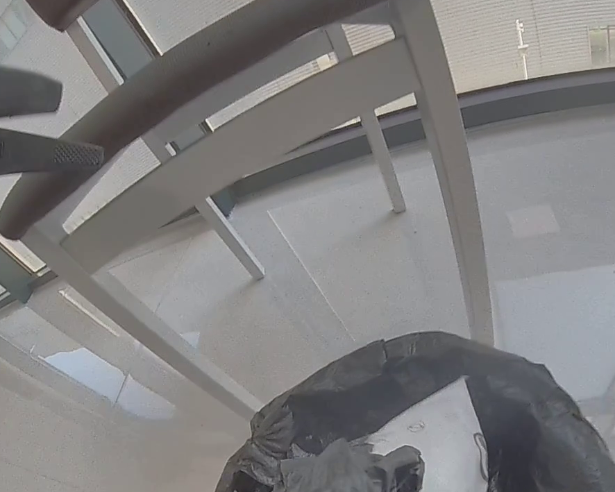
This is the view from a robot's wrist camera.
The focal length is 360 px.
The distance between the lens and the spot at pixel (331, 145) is 97.2 cm.
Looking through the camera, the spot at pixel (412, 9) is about 21.4 cm away.
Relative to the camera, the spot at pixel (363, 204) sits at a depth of 82.0 cm.
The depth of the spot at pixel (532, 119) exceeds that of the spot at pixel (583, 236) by 29.7 cm.
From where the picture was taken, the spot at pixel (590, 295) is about 42.0 cm away.
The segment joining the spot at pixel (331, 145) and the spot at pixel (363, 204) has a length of 24.0 cm.
